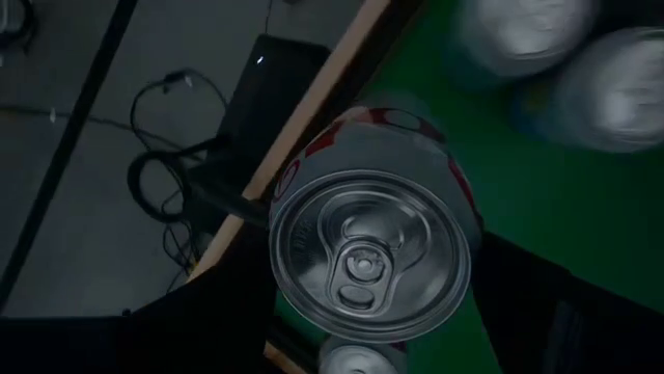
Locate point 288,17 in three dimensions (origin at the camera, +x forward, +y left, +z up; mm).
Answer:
(1129, 155, 586)

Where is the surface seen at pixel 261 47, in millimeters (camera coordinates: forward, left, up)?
(689, 150, 296)

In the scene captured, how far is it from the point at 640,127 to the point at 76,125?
1.712 metres

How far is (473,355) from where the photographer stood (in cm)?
34.4

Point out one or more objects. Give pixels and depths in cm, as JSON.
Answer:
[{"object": "red-and-white soda can", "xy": [368, 255], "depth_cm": 9.5}]

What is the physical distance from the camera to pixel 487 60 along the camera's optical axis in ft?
0.632

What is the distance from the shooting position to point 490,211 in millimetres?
313

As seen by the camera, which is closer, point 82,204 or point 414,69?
point 414,69

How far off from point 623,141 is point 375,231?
173 millimetres

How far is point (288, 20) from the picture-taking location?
1.130m

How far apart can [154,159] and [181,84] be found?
1.002 feet

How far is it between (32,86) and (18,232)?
67.7 centimetres

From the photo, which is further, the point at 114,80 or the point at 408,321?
the point at 114,80

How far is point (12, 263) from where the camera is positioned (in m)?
1.574

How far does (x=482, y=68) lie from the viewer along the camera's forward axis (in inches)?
8.09

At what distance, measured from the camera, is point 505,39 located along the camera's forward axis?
179mm

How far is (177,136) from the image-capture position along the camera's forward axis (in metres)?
1.280
